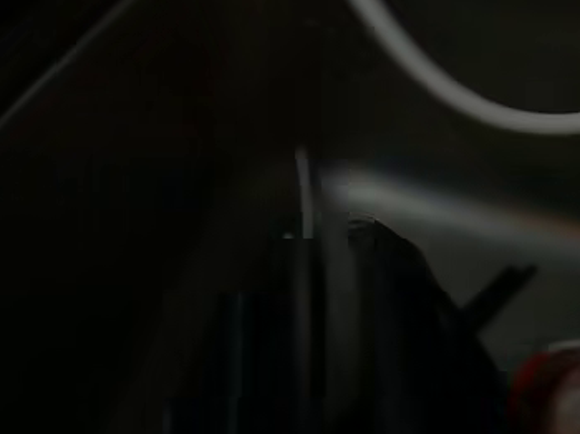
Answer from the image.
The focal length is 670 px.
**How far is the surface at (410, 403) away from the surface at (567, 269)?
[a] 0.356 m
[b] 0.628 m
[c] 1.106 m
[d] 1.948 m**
a

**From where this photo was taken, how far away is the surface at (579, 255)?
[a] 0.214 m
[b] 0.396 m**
b

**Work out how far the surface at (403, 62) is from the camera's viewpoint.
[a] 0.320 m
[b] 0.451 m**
a

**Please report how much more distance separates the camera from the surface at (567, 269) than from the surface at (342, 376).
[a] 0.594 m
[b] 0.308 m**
b

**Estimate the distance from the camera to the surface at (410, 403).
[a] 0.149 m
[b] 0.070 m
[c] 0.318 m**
b

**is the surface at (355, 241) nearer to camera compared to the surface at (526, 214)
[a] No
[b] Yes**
b

